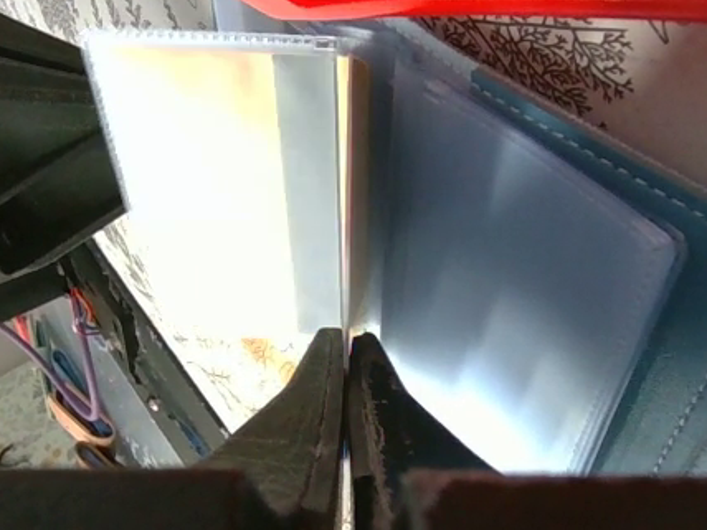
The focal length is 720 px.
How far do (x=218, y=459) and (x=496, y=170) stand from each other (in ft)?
0.256

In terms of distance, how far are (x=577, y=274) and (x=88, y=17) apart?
23.8 cm

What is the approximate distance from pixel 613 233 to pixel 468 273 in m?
0.039

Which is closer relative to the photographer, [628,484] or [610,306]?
[628,484]

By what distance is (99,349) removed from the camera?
0.566 metres

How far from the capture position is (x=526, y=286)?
13.7 centimetres

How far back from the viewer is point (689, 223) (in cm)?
10.8

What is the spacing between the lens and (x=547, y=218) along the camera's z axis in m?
0.127

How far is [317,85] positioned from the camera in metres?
0.138

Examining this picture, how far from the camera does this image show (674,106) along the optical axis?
0.346ft

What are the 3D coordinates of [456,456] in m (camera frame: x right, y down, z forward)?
(0.012, 0.022, 0.082)

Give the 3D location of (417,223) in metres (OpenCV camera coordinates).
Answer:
(0.014, -0.009, 0.156)

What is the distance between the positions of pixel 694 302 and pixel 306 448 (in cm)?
6.8

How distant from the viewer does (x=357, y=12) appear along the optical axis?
0.335ft

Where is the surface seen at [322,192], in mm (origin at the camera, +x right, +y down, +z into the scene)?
(-6, -15, 152)

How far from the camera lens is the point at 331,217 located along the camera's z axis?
0.155 meters

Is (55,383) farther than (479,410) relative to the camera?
Yes

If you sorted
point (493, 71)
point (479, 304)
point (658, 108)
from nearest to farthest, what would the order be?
point (658, 108), point (493, 71), point (479, 304)

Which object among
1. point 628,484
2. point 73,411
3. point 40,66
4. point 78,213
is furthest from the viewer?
point 73,411

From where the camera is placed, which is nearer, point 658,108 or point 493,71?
point 658,108

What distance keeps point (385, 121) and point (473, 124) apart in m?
0.024

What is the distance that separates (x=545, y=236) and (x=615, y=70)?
31 millimetres

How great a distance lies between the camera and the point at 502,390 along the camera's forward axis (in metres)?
0.154
